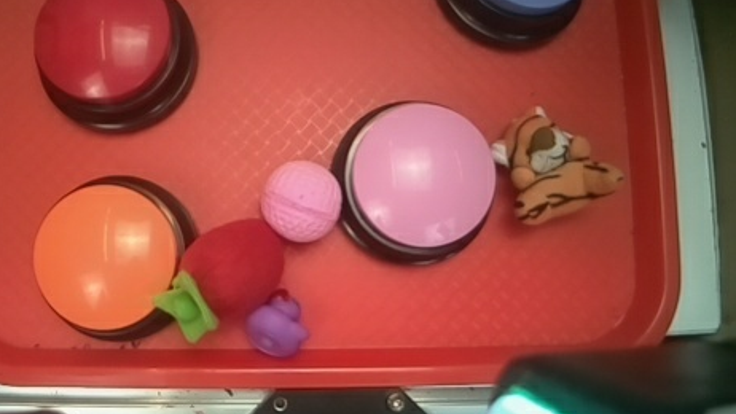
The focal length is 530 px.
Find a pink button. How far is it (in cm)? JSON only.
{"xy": [421, 177], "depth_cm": 25.5}
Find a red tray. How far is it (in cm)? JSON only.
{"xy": [289, 37], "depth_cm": 29.6}
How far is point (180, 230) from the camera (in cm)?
26.5
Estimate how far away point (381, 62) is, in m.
0.30
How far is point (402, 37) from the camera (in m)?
0.30
